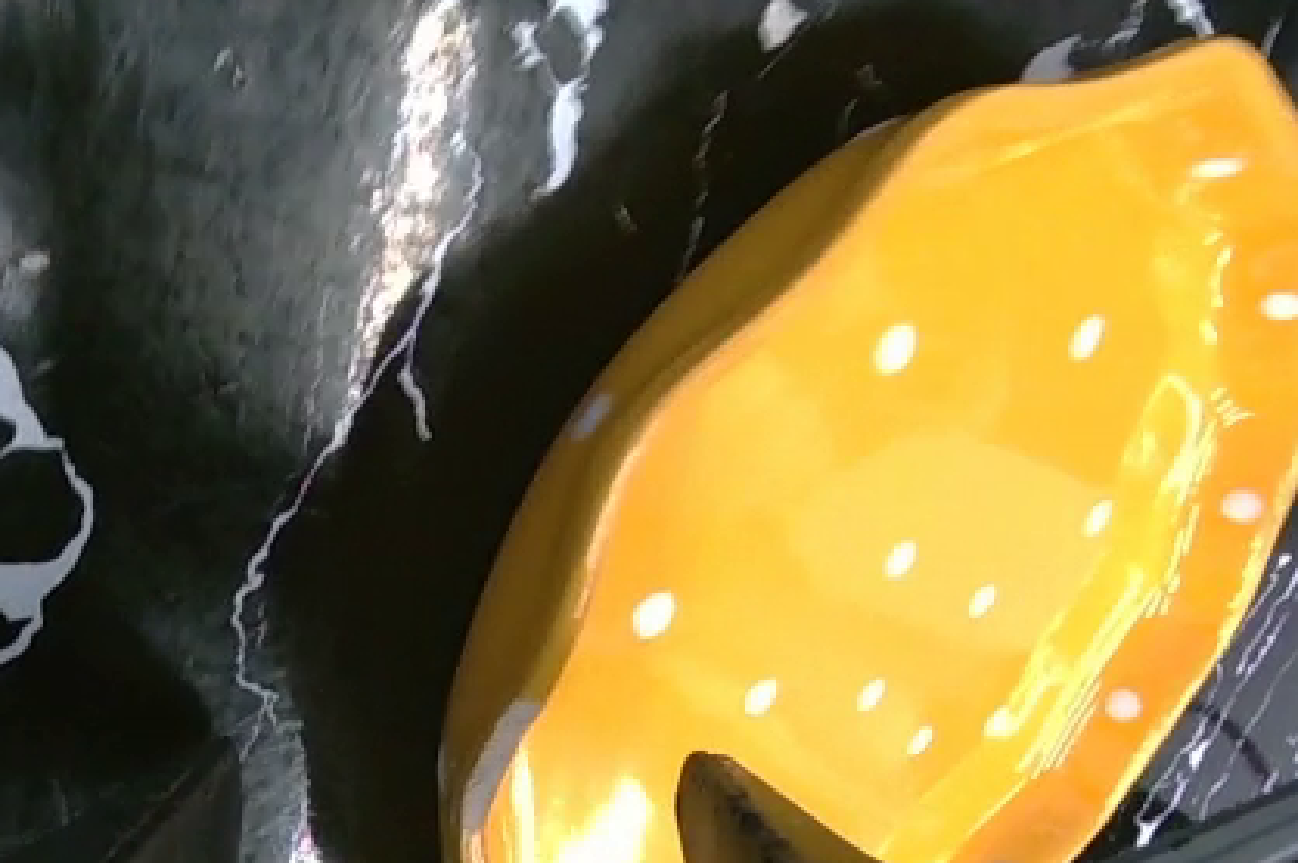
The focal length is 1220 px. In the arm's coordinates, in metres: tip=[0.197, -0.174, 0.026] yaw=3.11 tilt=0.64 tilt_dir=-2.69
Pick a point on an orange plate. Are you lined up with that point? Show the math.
Orange plate: pixel (902, 526)
Where the gripper would land if it went straight down: (460, 773)
Error right in the image ≈ 0.089 m
Error up in the image ≈ 0.005 m
Image right, in the arm's axes = (cos(yaw), sin(yaw)) = (cos(3.11), sin(3.11)) = (-1.000, 0.032)
Image up, in the arm's axes = (-sin(yaw), cos(yaw)) = (-0.032, -1.000)
Move = error right × image right + error up × image up = 0.089 × (-1.000, 0.032) + 0.005 × (-0.032, -1.000) = (-0.089, -0.002) m
Target = tip + move = (0.197, -0.174) + (-0.089, -0.002) = (0.108, -0.176) m
Distance to move = √((-0.089)² + (-0.002)²) = 0.089 m
Lined up (within 0.02 m)? 0.089 ≥ 0.02, so no
